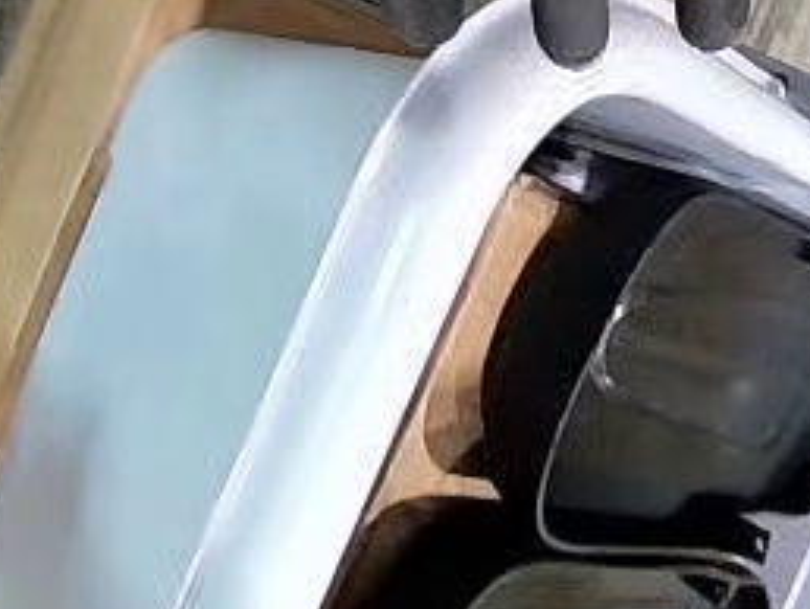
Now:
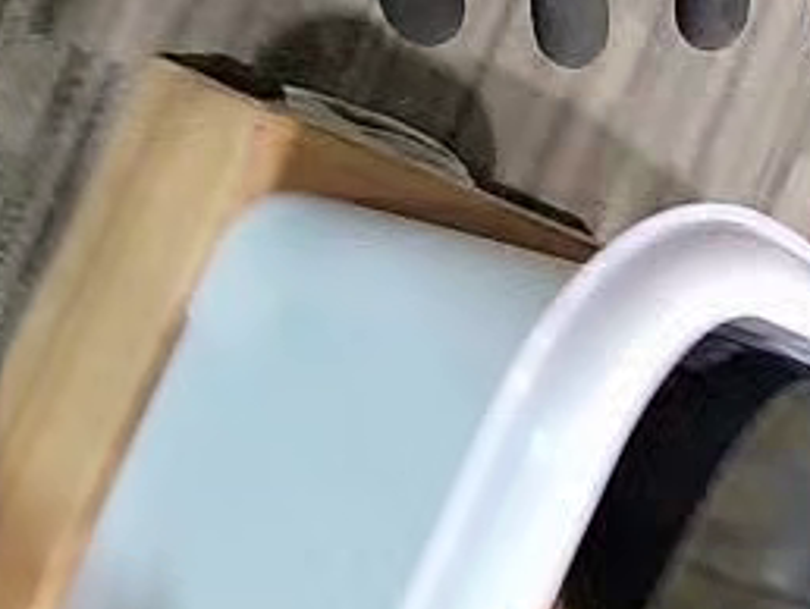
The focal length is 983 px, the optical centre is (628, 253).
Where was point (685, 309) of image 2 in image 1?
[551, 83]
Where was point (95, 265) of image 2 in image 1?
[24, 112]
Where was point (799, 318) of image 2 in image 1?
[695, 109]
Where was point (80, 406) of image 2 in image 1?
[10, 252]
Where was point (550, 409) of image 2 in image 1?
[404, 186]
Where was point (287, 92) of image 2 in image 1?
out of view
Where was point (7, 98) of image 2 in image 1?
out of view
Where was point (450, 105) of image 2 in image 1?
out of view
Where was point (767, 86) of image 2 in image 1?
out of view
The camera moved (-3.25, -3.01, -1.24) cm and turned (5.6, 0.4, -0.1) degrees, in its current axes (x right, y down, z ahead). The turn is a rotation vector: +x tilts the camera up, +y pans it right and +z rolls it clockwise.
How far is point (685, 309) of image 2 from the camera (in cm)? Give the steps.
Same point in image 1: (551, 83)
Lens distortion: small
Without the rotation = (551, 83) rotated by (-5.6, -0.4, 0.1) degrees = (545, 180)
Disparity in x = 545 - 685 = -140 px
Pixels from centre = 545 - 628 = -83 px
Depth = (focal length * move right - pixels from centre * move ahead) / disparity = (983 * (-3.25) - (-83) * (-1.24)) / (-140) = (-3194.75 - 102.92) / (-140) = -3297.67 / (-140) = 23.6 cm
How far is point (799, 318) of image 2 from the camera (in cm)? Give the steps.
Same point in image 1: (695, 109)
Lens distortion: small
Without the rotation = (695, 109) rotated by (-5.6, -0.4, 0.1) degrees = (688, 206)
Disparity in y = 206 - 318 = -112 px
Pixels from centre = 206 - 253 = -47 px
Depth = (focal length * move down - pixels from centre * move ahead) / disparity = (983 * (-3.01) - (-47) * (-1.24)) / (-112) = (-2958.83 - 58.28) / (-112) = -3017.11 / (-112) = 26.9 cm
